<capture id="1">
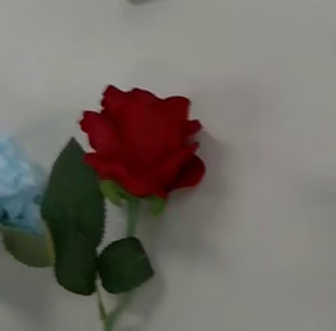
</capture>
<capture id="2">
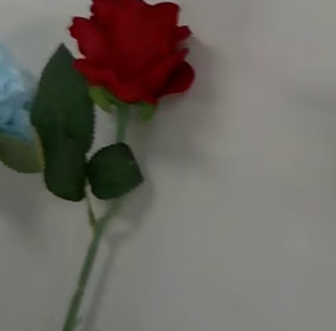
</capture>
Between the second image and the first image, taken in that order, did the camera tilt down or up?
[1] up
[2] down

[1]

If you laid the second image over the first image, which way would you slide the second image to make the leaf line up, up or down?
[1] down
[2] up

[1]

